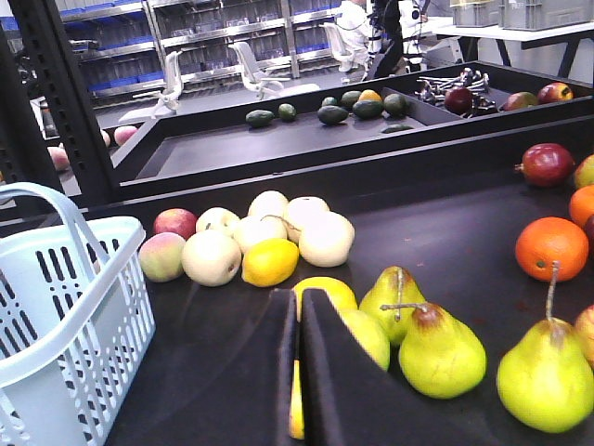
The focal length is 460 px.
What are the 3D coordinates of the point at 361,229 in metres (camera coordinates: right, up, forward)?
(0.112, -0.036, 0.771)

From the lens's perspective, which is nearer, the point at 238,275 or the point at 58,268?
the point at 58,268

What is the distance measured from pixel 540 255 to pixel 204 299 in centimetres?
43.9

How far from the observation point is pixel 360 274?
0.65 metres

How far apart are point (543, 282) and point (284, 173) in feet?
1.60

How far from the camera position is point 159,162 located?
4.488 feet

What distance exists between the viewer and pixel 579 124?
88.5 cm

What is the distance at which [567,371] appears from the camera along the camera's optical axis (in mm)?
361

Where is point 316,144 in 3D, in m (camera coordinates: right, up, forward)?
(0.061, 0.179, 1.273)

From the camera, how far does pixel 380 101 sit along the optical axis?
144.3 centimetres

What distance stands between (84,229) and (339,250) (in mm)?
338

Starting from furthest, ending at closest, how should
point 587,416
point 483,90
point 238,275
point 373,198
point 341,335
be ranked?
point 483,90 > point 373,198 > point 238,275 > point 587,416 > point 341,335

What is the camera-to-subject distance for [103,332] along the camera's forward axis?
1.476 feet

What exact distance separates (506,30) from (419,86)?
103.5 centimetres

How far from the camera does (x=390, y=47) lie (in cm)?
252.1

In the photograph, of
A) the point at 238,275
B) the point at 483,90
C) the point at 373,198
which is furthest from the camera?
the point at 483,90

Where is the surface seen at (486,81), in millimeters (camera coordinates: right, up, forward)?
(625, 416, 1505)

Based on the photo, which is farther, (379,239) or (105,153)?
(105,153)

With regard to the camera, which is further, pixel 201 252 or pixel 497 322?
pixel 201 252

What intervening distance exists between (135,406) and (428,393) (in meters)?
0.30

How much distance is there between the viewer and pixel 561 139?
35.23 inches

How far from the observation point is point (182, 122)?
1.65m

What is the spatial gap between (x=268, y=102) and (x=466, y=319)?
4.159 feet
